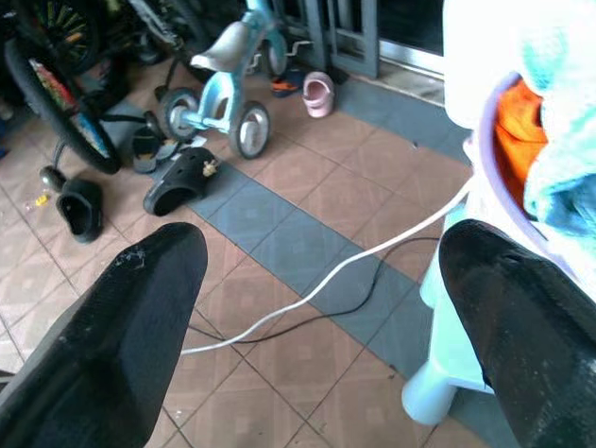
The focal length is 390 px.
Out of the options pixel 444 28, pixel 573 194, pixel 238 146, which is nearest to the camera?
pixel 573 194

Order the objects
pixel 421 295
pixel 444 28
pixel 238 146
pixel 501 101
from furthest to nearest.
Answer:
pixel 238 146, pixel 421 295, pixel 444 28, pixel 501 101

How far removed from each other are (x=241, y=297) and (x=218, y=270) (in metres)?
0.10

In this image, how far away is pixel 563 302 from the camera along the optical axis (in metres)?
0.06

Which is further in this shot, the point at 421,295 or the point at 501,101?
the point at 421,295

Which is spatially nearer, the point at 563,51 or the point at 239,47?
the point at 563,51

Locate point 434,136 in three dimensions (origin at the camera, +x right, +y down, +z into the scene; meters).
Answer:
(0.384, -0.248, 1.079)

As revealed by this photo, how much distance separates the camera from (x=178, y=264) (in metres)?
0.08

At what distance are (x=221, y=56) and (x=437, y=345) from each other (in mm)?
933

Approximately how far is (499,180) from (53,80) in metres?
1.26

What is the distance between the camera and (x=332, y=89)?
1.20 meters

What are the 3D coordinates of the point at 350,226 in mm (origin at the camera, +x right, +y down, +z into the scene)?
(135, 5, 982)

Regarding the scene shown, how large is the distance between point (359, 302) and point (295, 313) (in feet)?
0.49

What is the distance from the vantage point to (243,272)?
3.213 ft

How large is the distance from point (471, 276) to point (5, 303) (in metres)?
1.32

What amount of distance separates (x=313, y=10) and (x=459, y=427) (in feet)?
3.81

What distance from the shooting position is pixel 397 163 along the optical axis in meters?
1.05

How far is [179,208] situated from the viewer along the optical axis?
3.706 ft

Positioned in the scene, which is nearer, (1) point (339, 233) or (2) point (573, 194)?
(2) point (573, 194)

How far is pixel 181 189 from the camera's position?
1.13 meters

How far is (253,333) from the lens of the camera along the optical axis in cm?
89.2

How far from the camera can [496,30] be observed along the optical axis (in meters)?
0.39

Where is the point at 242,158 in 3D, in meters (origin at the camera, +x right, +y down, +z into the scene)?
(-0.164, -0.194, 1.130)
